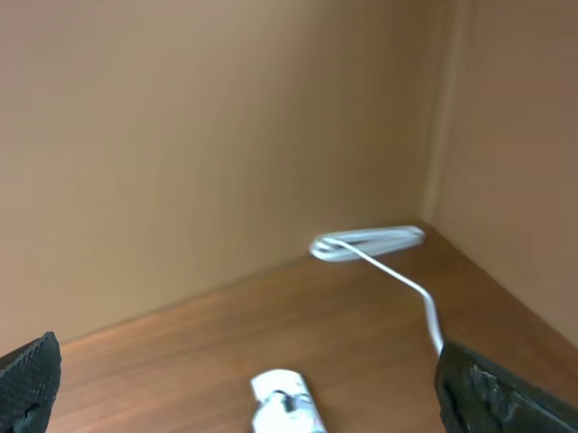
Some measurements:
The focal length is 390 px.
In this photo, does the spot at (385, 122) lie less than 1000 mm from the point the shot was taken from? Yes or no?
yes
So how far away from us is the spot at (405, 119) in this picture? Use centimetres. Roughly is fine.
about 66 cm
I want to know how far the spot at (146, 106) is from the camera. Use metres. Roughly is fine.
about 0.48 m
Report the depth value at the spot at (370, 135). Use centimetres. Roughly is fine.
about 65 cm
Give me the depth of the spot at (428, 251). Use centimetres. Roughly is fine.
about 74 cm
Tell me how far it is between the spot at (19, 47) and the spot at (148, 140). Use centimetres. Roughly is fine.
about 17 cm
